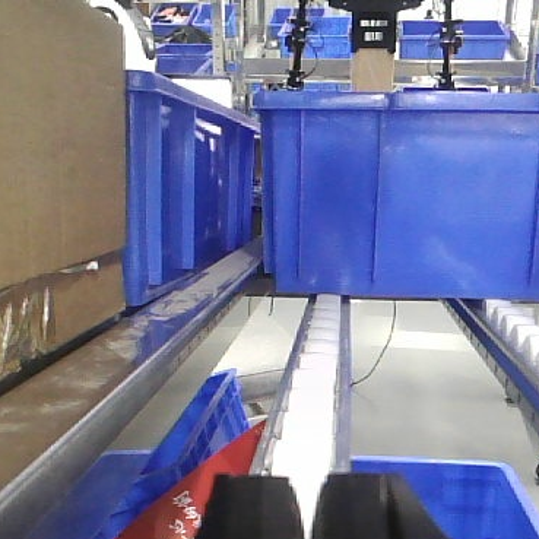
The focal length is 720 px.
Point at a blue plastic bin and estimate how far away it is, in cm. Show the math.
Pixel: (425, 193)
Opposite edges: (464, 297), (468, 94)
Size in the image = √((468 − 464)² + (297 − 94)²) = 203 px
True size ≈ 17.1 cm
Distance from the camera = focal length × true size / size in the image = 720 × 17.1 / 203 = 60.7 cm
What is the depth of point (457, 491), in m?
0.998
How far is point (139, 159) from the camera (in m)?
0.506
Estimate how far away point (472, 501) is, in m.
0.997
